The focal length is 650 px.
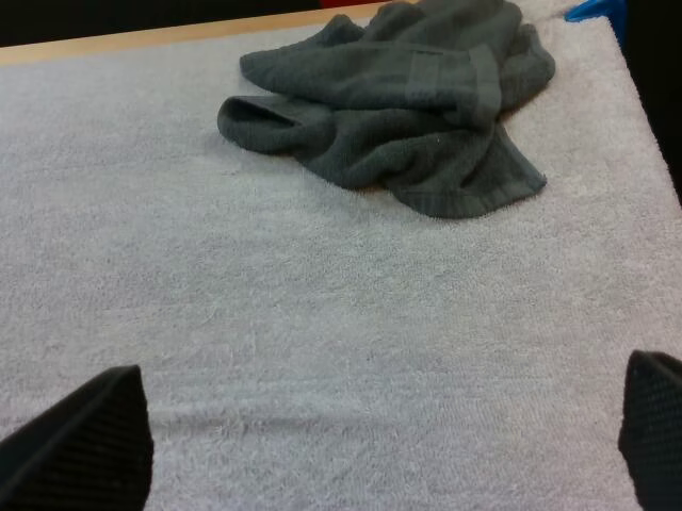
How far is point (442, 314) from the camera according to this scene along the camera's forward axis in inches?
15.74

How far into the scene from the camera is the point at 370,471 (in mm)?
338

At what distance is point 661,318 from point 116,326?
33.9 cm

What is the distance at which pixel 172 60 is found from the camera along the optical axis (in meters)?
0.672

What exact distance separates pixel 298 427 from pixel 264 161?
0.250 meters

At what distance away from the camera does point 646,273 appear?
39.8 centimetres

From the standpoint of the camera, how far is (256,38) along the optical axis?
0.675 meters

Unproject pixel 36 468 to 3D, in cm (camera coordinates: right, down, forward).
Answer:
(-3.4, 2.2, 7.2)

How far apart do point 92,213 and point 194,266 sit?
0.120 metres

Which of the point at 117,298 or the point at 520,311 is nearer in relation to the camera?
the point at 520,311

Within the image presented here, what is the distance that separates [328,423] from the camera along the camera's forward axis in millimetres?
361

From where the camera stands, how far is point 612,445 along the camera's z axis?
1.074 ft

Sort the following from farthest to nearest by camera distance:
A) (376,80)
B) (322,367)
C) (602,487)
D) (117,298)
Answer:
(376,80) > (117,298) > (322,367) > (602,487)

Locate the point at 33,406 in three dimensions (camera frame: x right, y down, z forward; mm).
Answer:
(-193, 87, 402)

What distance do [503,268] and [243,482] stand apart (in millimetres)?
205

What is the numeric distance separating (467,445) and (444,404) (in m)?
0.027

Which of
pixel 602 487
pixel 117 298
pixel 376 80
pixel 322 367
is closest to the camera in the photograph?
pixel 602 487

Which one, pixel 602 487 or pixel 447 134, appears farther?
pixel 447 134

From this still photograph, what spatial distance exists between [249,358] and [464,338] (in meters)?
0.131

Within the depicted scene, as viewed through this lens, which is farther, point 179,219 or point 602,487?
point 179,219

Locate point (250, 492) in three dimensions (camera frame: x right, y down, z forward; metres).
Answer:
(-0.051, 0.119, 0.341)

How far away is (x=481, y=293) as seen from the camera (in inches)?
15.99

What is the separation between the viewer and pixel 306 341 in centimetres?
40.2
